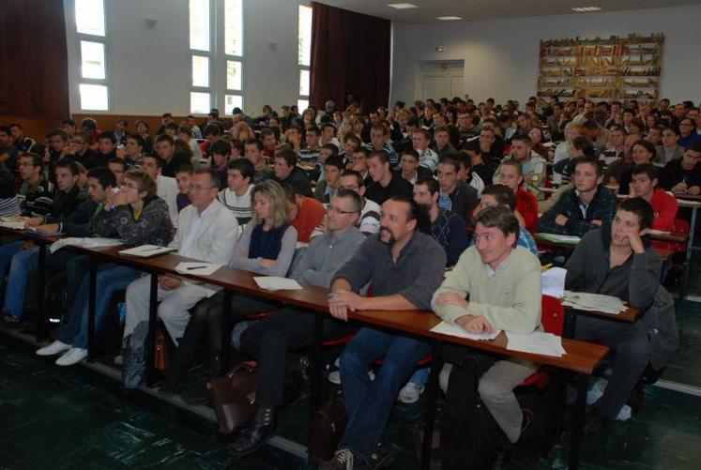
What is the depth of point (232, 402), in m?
3.020
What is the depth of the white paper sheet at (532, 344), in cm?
236.3
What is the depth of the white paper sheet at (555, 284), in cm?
311.7
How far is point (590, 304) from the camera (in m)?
2.949
